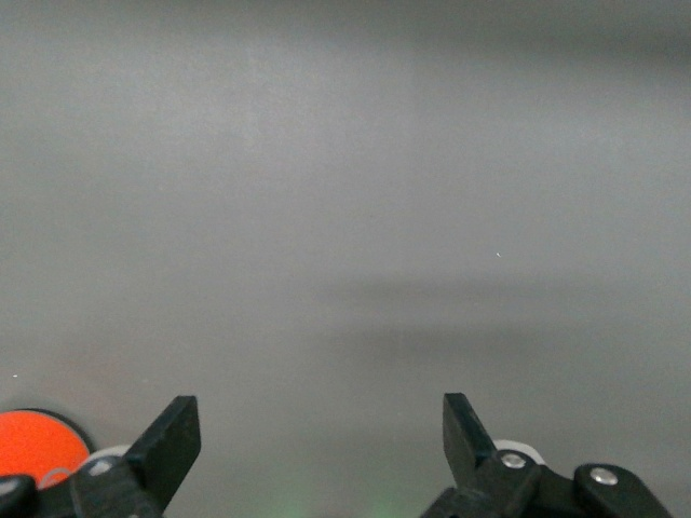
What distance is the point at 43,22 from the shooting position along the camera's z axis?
518 millimetres

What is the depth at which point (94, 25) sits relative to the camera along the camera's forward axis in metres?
0.520

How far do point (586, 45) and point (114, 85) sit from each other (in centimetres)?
61.9

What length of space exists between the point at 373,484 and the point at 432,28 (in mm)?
674

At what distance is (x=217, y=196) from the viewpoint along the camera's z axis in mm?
567

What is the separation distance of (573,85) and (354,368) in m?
0.497

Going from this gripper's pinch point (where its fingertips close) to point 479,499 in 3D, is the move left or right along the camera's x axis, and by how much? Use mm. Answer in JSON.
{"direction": "right", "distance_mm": 37}

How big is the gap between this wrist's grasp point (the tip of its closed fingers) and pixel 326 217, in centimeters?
43.3

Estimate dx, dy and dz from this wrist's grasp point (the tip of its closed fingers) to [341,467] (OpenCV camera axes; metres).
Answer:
(-0.001, 0.261, 0.495)

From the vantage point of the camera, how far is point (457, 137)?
565 mm

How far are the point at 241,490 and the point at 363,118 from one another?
59.5 cm

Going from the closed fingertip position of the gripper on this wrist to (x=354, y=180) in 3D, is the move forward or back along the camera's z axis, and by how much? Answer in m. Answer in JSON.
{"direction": "forward", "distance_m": 0.405}

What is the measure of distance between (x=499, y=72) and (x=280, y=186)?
32.8 cm

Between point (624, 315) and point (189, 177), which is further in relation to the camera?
point (624, 315)

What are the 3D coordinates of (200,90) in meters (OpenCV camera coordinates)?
(-0.193, -0.225, 0.539)

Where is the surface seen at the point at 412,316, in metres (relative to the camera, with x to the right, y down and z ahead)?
(0.094, 0.078, 0.612)

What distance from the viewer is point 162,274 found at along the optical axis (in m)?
0.585

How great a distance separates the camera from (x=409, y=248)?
59.2cm

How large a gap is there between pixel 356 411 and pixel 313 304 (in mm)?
183

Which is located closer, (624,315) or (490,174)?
(490,174)

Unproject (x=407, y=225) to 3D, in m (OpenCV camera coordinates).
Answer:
(0.082, -0.054, 0.585)

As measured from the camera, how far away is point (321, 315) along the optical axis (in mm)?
606

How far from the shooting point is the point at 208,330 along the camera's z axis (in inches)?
23.80

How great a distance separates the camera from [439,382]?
63.5 cm

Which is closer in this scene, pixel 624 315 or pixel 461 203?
pixel 461 203
